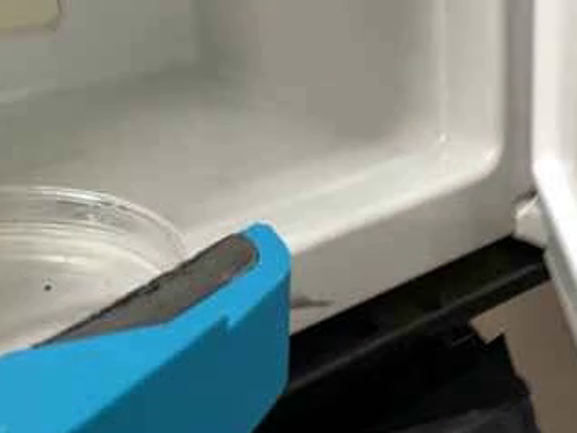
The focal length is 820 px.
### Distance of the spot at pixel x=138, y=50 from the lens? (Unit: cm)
46.7 centimeters

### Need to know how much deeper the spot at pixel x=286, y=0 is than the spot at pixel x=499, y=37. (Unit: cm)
9.5 centimeters

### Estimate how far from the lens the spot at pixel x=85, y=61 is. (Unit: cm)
45.9 centimeters

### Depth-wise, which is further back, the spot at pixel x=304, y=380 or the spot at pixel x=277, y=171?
the spot at pixel x=277, y=171

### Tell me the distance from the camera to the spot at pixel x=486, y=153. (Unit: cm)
31.0 centimeters

